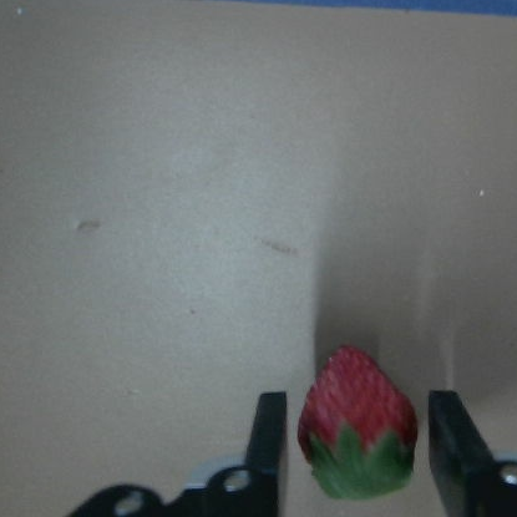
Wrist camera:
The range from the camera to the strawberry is 0.139 m.
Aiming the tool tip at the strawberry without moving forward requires 0.001 m left and 0.010 m up.
